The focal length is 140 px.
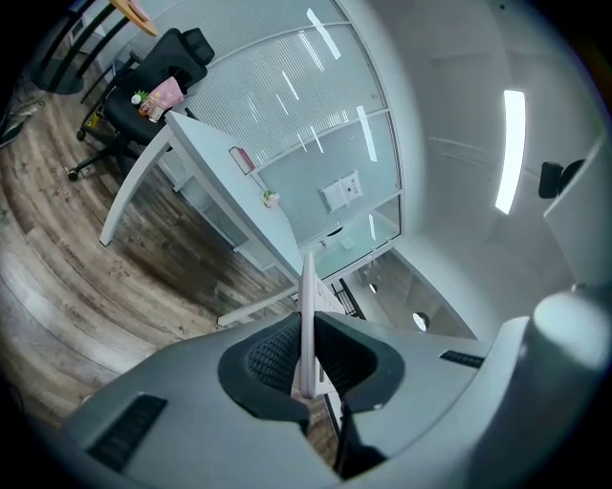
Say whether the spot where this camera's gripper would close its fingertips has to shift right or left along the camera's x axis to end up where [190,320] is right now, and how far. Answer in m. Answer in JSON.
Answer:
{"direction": "left", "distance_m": 0.762}

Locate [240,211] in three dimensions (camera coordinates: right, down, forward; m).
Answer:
(-0.246, -0.121, 0.509)

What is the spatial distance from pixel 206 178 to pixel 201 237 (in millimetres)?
1082

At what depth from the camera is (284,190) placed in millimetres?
1532

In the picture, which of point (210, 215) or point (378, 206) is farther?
point (378, 206)

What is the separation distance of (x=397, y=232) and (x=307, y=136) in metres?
2.373

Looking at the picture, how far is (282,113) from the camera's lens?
107.4 cm

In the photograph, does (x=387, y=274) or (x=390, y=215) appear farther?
(x=387, y=274)

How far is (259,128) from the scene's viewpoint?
1.107m

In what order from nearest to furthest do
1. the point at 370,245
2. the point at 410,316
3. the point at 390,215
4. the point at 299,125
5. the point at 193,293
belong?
the point at 193,293 → the point at 299,125 → the point at 390,215 → the point at 370,245 → the point at 410,316

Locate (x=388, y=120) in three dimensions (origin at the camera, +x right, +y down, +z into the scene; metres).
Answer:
(1.006, -1.501, 1.297)

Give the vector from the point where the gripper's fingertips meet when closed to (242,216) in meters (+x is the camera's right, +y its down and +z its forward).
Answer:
(-0.251, -0.159, 0.413)

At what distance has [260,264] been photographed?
2010 millimetres

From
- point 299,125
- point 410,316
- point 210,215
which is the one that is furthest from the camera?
point 410,316

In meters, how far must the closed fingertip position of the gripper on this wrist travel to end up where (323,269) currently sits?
2.593

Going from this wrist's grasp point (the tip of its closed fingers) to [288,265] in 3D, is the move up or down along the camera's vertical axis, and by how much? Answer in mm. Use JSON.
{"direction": "down", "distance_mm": 61}

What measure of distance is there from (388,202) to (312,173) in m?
1.455

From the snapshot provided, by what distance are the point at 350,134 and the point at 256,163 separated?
1.062m

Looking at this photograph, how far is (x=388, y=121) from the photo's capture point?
1.304 metres

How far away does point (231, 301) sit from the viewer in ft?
3.957

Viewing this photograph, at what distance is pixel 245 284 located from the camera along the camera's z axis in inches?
60.66

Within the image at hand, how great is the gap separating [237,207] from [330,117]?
1435mm

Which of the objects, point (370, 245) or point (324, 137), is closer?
point (324, 137)

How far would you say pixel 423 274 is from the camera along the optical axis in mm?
2228

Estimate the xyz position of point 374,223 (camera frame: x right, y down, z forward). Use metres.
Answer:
(1.206, -0.367, 2.398)

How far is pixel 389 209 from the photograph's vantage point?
7.356ft

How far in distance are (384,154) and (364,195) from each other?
0.606m
